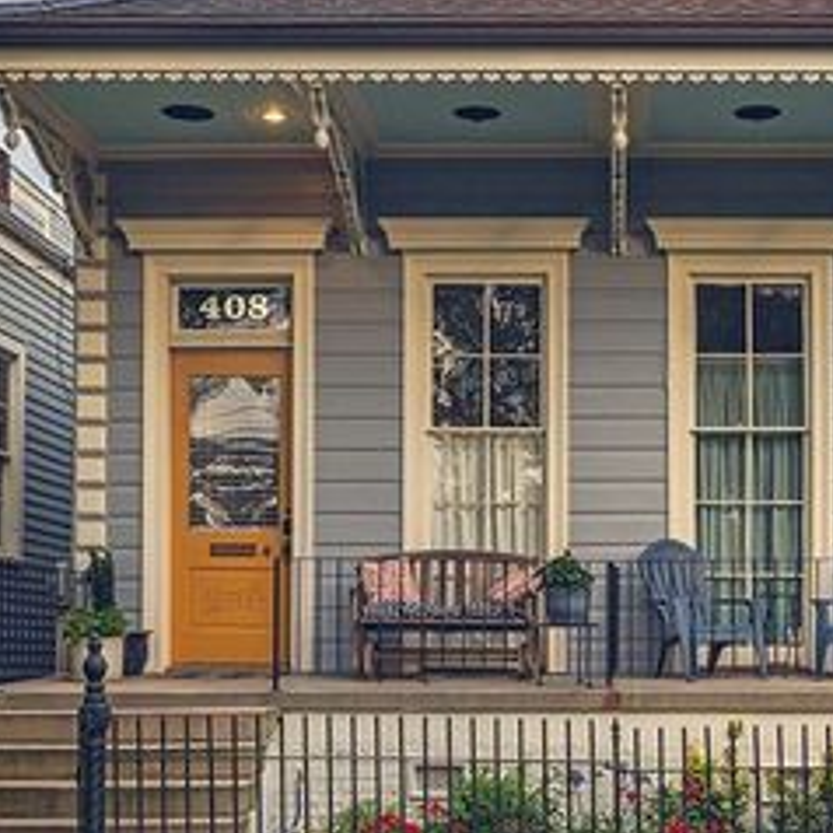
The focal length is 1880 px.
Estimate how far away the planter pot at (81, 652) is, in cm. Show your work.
Edge pixels: (65, 659), (123, 659)
True size ≈ 37.0 cm
Size in the image = 123 - 65 = 58 px
Distance = focal length × true size / size in the image = 1880 × 37.0 / 58 = 1199.3 cm
